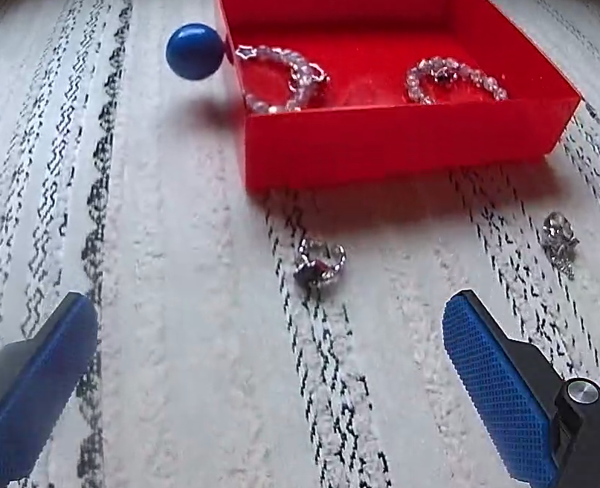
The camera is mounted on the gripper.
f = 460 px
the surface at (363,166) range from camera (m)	0.230
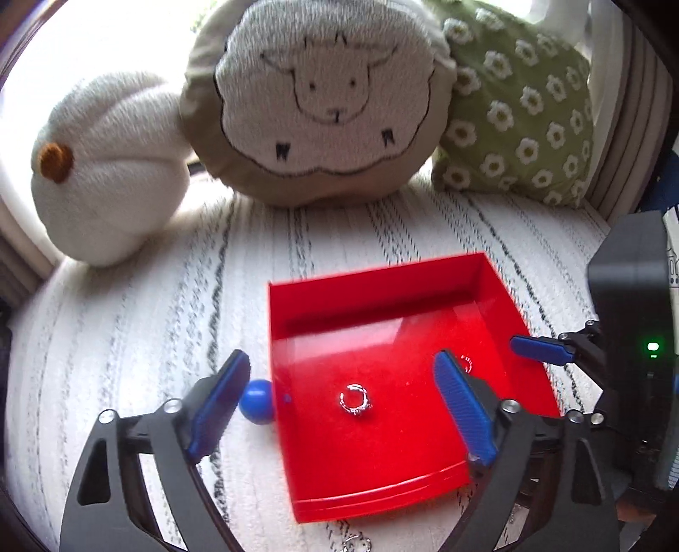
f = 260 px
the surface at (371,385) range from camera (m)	0.207
